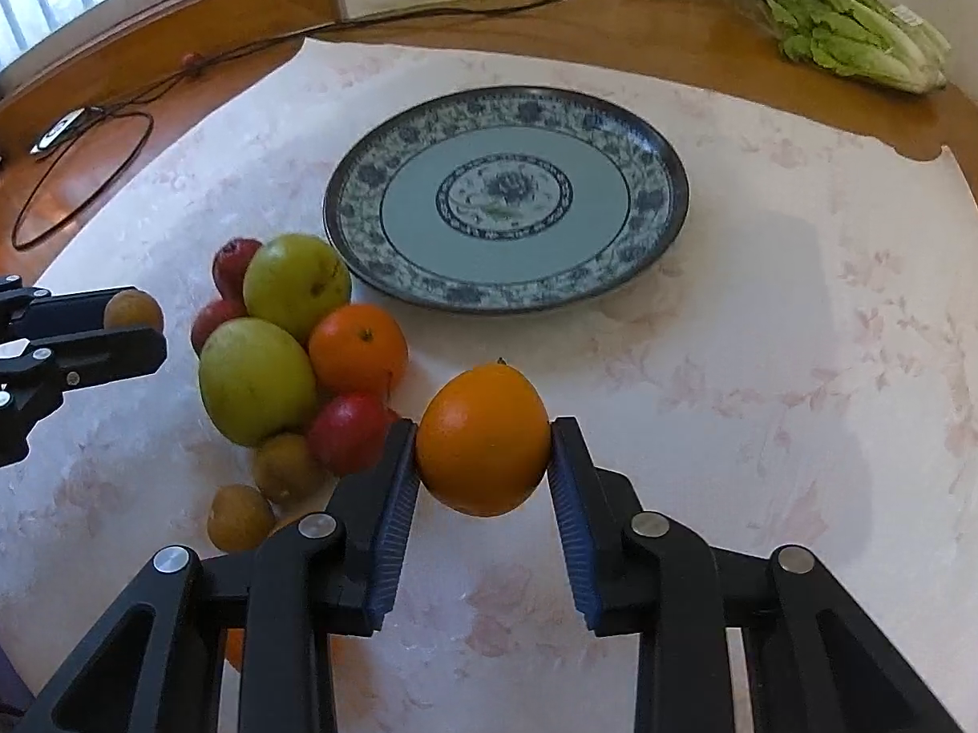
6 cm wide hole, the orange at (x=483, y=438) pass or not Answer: Yep.
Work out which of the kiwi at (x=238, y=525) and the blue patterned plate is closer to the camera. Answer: The kiwi.
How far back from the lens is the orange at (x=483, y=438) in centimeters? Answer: 10.6 cm.
